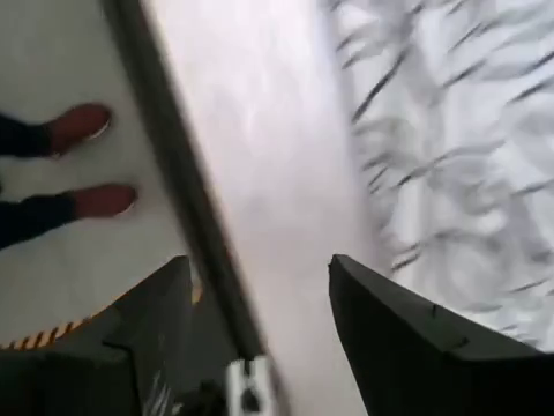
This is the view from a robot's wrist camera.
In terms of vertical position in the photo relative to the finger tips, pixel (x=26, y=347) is further down.
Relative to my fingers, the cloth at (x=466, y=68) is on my right.
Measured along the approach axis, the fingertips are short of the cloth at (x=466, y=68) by 5 centimetres.
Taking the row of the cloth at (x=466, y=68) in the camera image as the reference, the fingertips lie below it.
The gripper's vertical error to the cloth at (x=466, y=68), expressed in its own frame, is 6 centimetres up.
